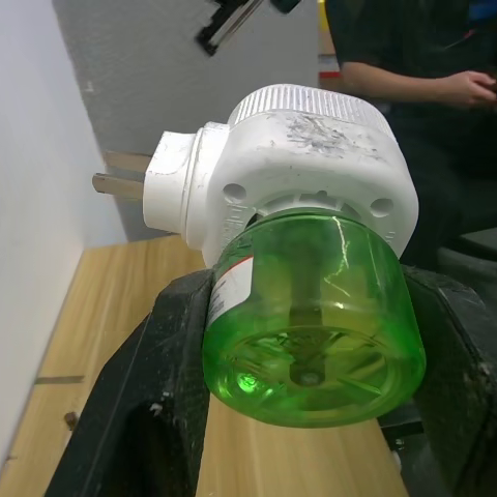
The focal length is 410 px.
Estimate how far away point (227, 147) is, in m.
0.101
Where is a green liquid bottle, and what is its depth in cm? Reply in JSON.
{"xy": [313, 344], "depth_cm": 7.1}
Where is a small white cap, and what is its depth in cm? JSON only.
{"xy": [170, 168], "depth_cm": 10.8}
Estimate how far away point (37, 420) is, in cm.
34.7
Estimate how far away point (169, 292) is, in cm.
7.8
